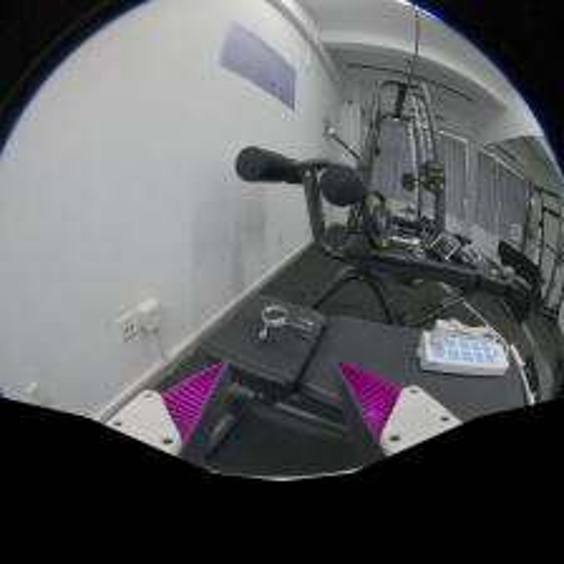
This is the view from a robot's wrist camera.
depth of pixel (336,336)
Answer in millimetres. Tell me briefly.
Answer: Pixel (336,336) appears at a camera distance of 476 millimetres.
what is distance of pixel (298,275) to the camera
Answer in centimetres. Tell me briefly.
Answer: Pixel (298,275) appears at a camera distance of 190.9 centimetres.
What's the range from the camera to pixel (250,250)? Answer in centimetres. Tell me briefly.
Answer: Pixel (250,250) has a depth from the camera of 140.6 centimetres.
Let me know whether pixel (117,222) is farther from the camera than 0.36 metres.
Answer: yes
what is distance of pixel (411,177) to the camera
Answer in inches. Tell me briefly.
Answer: Measured from the camera, pixel (411,177) is 102.5 inches away.
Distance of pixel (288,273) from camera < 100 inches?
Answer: yes
